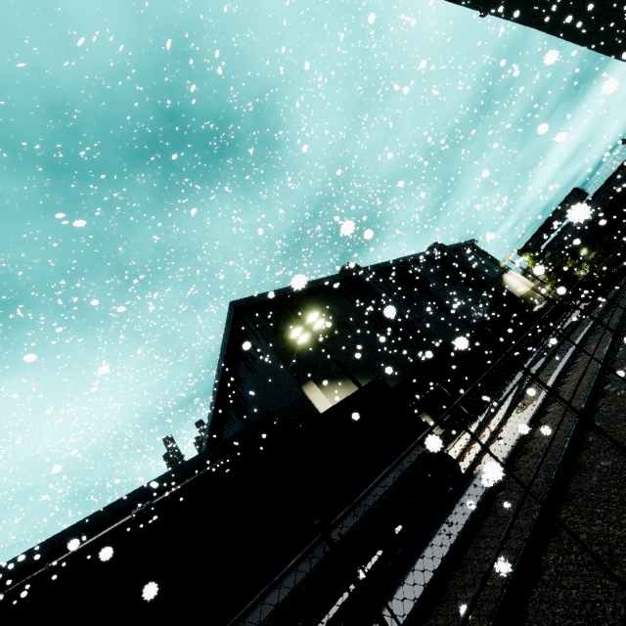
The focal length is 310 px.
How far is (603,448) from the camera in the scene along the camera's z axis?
513cm

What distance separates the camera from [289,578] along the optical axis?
6309mm

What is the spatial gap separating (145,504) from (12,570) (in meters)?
6.37

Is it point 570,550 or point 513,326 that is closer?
point 570,550

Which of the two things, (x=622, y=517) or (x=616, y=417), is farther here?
(x=616, y=417)

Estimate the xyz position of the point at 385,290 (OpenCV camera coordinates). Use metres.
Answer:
(6.33, -1.91, 27.20)

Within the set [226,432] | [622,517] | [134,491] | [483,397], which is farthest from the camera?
[226,432]

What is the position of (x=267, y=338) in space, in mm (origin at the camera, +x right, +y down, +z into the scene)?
(-3040, 1733, 20922)

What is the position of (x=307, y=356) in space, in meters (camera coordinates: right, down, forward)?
(-0.37, 3.00, 21.59)

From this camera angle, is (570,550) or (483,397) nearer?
(570,550)

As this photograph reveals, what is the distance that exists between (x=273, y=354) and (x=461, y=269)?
98.6 ft

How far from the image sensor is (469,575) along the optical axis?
16.5ft

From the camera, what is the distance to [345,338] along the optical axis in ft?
79.1

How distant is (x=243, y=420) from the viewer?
2695cm

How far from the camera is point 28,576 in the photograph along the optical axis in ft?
53.2

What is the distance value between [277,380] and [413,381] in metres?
9.94

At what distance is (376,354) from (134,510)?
18930mm

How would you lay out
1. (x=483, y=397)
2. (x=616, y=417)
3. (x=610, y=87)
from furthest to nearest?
(x=483, y=397) > (x=616, y=417) > (x=610, y=87)

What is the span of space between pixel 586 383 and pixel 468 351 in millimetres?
20359

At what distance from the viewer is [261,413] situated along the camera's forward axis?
2506 centimetres

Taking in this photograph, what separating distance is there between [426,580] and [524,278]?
48.0 m

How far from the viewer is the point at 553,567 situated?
12.1 feet

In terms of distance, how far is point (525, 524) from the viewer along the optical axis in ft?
16.4
